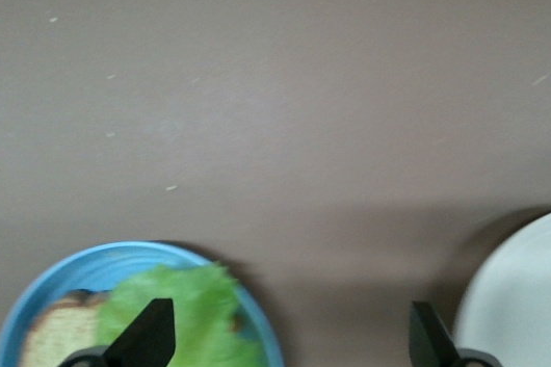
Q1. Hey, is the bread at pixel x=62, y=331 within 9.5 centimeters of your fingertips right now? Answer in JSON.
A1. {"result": false}

